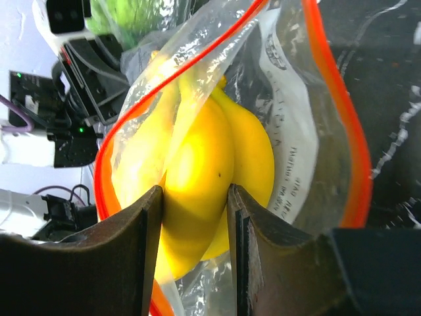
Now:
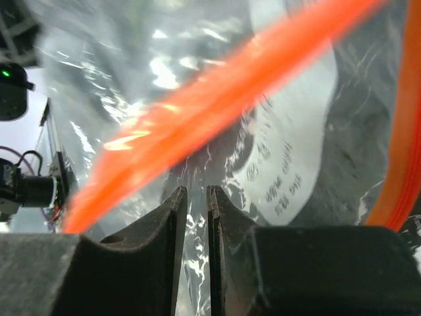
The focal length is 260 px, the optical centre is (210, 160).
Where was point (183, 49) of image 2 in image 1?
hidden
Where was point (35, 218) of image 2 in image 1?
hidden
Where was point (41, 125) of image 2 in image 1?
hidden
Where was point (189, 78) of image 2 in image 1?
hidden
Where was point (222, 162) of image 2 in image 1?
hidden
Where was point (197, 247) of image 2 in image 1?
hidden
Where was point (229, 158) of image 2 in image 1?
hidden
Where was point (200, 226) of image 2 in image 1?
hidden
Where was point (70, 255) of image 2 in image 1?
on the gripper
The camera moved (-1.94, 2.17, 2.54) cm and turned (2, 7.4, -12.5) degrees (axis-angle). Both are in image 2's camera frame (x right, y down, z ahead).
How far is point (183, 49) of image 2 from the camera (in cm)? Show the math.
Match in image 1: hidden, so can't triangulate
Estimated depth ≈ 26.5 cm
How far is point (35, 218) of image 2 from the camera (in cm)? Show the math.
Match in image 1: hidden, so can't triangulate
Estimated depth ≈ 65.8 cm
